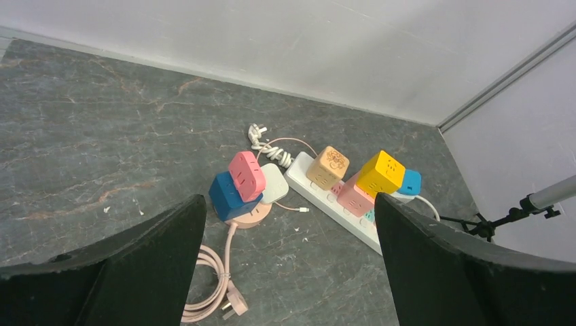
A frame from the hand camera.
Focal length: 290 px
Q1. How far is the plug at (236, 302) from the closed-fingertip point along each camera axis (x right, y down, z forward)? Report x, y, z in millimeters, measured from the fingertips.
A1. -78, 178, 266

Q2. What translation, in millimeters, carries the fingertip point onto the white adapter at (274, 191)? Express it along the camera axes: x right, y down, z forward.
A2. -29, 30, 362

